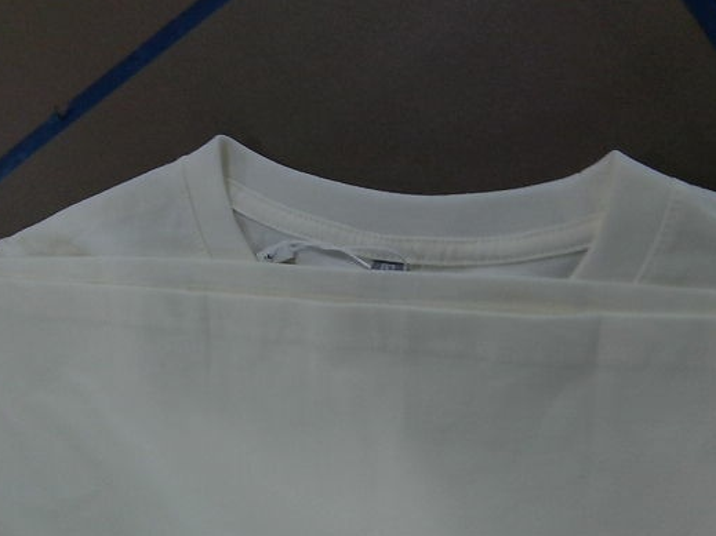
Looking at the surface at column 693, row 109 and the surface at column 316, row 442, the one further back is the surface at column 316, row 442.
Looking at the surface at column 618, row 190 and the surface at column 269, row 164, the camera sits closer to the surface at column 618, row 190.
In camera coordinates, the surface at column 399, row 244 has a depth of twenty-seven centimetres.
